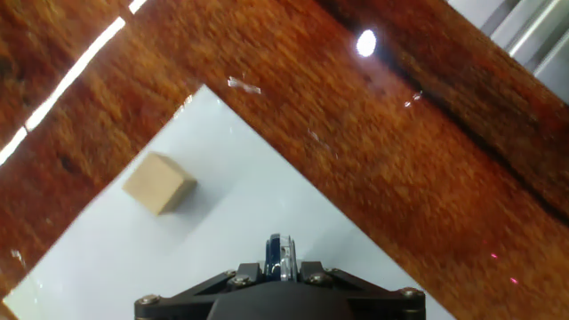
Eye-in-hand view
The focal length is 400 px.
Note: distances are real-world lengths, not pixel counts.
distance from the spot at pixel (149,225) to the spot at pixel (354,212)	14.8 centimetres
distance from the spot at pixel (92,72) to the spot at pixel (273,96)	13.8 centimetres
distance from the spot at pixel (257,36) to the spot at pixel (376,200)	14.8 centimetres
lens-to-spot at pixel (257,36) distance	30.0 centimetres
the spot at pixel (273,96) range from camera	29.5 centimetres
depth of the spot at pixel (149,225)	29.2 centimetres
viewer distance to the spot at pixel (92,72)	30.4 centimetres
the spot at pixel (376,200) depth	28.5 centimetres
